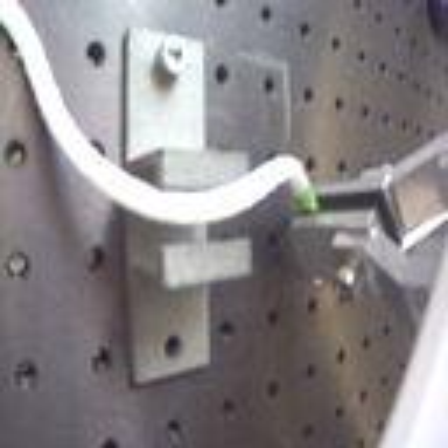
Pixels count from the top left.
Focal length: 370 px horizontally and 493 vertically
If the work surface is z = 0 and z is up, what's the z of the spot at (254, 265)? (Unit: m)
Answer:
0.000 m
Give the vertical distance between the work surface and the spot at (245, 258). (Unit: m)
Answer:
0.029 m
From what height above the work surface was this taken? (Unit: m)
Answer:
0.113 m
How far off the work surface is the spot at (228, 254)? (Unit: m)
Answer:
0.029 m
